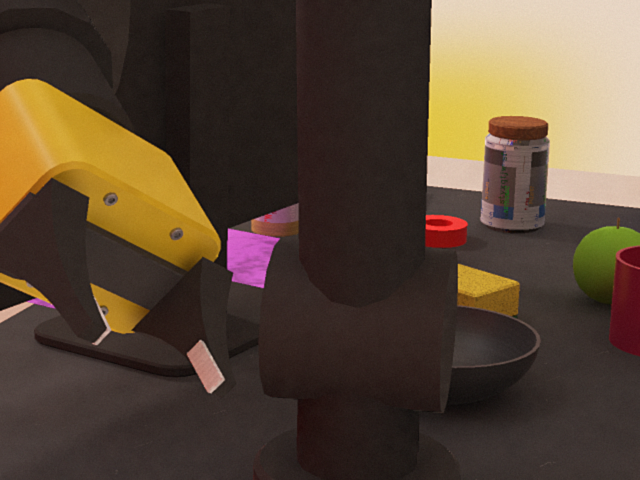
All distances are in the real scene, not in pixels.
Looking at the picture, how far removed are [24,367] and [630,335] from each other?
0.507 m

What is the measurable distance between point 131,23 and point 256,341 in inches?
11.29

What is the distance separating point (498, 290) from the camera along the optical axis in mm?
1322

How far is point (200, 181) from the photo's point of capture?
1256 mm

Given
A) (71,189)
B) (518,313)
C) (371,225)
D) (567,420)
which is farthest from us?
(518,313)

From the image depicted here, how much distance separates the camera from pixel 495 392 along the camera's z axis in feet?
3.726

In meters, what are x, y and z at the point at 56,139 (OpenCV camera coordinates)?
(-0.087, -0.033, 0.497)

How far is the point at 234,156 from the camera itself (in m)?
1.340

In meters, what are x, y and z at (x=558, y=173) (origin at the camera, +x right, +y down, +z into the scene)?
(0.929, -0.259, 5.840)

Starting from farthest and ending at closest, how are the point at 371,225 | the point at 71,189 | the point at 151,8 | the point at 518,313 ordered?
the point at 518,313
the point at 151,8
the point at 371,225
the point at 71,189

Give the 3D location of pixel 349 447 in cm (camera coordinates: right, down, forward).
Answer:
(1.8, 12.8, 92.5)

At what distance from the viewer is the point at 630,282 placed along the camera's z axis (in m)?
1.267

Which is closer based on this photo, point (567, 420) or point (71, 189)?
point (71, 189)

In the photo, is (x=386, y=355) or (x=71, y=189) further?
(x=386, y=355)

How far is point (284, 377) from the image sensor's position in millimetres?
913

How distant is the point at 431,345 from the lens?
887 millimetres

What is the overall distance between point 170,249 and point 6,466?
540mm

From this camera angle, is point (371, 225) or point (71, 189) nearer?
point (71, 189)

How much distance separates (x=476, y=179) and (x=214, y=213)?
14.706 ft

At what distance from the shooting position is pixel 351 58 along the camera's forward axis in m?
0.831

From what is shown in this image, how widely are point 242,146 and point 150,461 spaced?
1.284 ft

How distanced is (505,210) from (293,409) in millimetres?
566

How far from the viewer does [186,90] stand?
1224 millimetres
